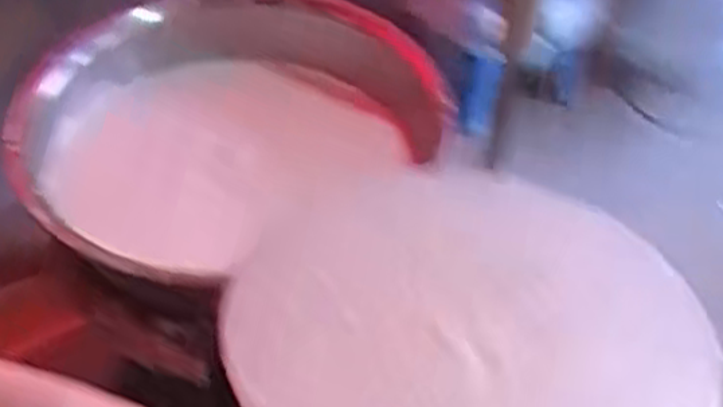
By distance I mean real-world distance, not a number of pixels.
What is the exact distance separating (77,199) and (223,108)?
0.240 meters

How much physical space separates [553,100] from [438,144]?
4.035 ft

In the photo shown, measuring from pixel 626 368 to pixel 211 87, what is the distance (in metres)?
0.771

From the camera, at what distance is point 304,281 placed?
77.7cm

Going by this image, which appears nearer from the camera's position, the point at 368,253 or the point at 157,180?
the point at 368,253

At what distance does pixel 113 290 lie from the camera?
1.106 m

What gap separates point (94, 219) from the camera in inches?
43.17

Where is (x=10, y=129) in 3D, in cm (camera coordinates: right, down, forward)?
(-40.8, -8.6, 110.0)

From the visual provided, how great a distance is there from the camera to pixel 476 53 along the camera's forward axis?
211.2cm

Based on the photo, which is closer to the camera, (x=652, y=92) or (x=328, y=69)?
(x=328, y=69)

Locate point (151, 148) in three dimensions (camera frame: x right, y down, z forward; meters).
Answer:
(-0.262, -0.069, 1.183)

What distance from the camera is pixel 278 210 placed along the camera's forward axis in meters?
1.021

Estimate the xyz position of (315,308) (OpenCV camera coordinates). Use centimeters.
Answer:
(-3.7, 8.3, 75.5)

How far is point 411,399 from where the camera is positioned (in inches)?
27.02

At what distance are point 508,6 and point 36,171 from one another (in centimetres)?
71.1

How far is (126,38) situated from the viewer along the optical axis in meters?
1.317

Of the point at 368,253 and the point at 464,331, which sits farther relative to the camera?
the point at 368,253

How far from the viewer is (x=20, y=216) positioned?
196.2 cm

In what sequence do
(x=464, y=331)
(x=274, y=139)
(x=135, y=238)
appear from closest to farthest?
(x=464, y=331), (x=135, y=238), (x=274, y=139)

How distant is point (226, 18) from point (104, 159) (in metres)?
0.286

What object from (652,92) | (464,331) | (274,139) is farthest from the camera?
(652,92)

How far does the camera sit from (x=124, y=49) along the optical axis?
4.385 feet
